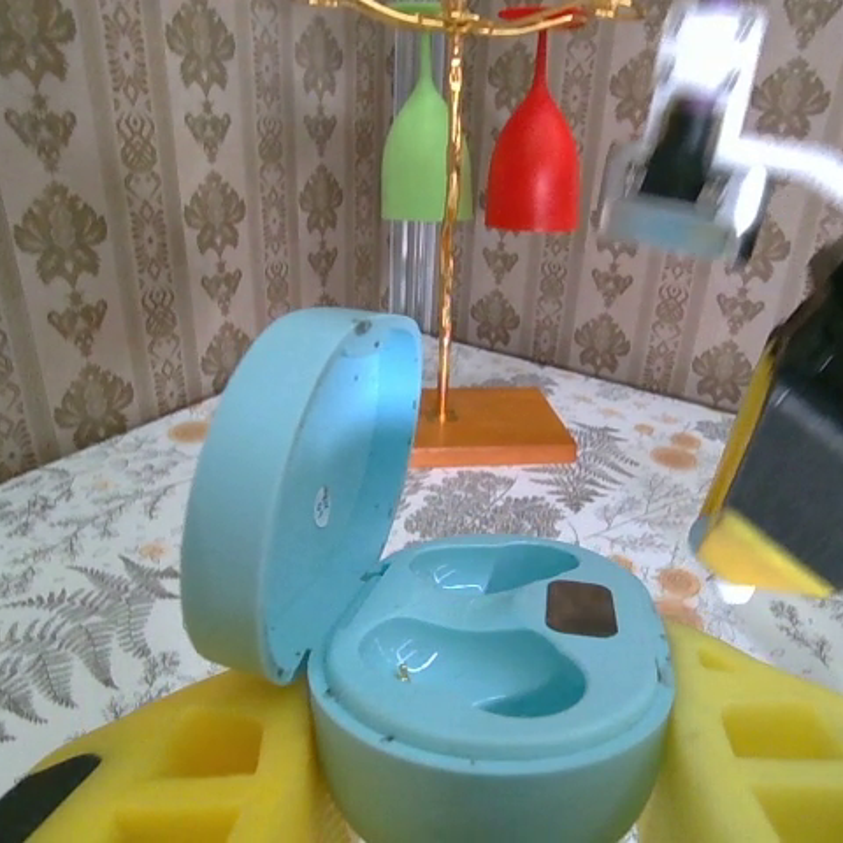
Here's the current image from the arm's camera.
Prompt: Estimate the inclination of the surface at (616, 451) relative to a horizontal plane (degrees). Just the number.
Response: 0

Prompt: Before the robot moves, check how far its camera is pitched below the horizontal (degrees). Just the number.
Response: 26

